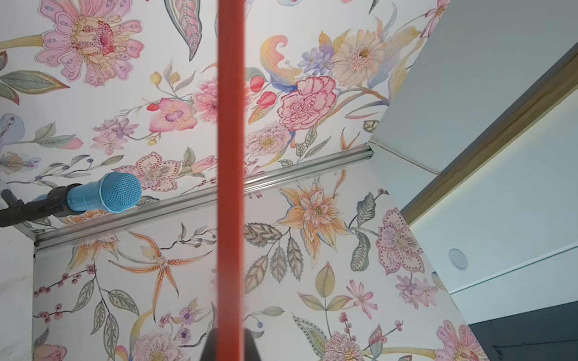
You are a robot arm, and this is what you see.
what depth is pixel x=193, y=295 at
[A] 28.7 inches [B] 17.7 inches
A
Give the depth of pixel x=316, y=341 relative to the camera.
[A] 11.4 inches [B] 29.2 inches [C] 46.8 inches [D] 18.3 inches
B
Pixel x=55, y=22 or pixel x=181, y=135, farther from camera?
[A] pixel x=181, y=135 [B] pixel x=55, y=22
A
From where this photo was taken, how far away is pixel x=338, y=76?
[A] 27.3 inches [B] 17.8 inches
A
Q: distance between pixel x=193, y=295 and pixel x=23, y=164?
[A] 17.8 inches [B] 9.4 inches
A
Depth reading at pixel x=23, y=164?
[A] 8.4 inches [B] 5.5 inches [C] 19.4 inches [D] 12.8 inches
C
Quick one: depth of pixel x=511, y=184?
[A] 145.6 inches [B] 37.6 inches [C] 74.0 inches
C
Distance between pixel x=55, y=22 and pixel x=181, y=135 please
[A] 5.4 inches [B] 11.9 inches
B
